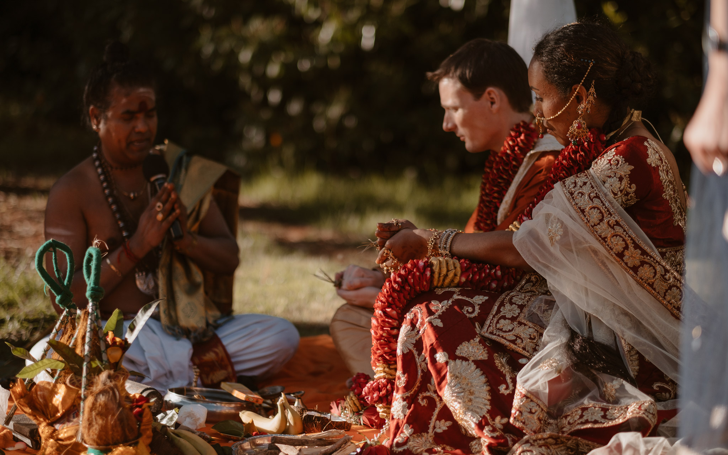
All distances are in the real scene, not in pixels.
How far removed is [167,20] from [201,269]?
799 cm

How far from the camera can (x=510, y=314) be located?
2.60 meters

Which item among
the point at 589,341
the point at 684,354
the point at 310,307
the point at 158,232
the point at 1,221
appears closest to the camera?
the point at 684,354

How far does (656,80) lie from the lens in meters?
2.76

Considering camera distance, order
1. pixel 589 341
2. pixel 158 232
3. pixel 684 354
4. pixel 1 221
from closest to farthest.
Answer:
pixel 684 354
pixel 589 341
pixel 158 232
pixel 1 221

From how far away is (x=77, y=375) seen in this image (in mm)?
2236

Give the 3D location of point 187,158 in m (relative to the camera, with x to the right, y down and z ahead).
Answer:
(-1.03, -0.40, 3.84)

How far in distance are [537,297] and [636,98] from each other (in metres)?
0.90

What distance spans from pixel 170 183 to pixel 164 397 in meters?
1.04

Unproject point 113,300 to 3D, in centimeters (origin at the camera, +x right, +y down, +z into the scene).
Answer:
(-132, 38, 348)

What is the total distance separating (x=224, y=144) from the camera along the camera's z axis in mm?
11227

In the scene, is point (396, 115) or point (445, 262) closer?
point (445, 262)

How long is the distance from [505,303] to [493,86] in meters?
1.24

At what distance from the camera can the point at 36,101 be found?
11.7 meters

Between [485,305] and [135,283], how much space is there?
1926 millimetres

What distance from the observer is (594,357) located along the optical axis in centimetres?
246

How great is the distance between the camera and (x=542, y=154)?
326cm

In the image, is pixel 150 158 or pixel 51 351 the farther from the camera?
pixel 150 158

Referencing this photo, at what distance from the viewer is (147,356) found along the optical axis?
11.1 feet

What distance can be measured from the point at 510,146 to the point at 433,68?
6907 mm

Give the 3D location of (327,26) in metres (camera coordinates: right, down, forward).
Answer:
(-0.52, -2.87, 9.45)

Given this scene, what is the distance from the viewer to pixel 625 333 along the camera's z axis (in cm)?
245

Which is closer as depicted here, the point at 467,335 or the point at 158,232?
the point at 467,335
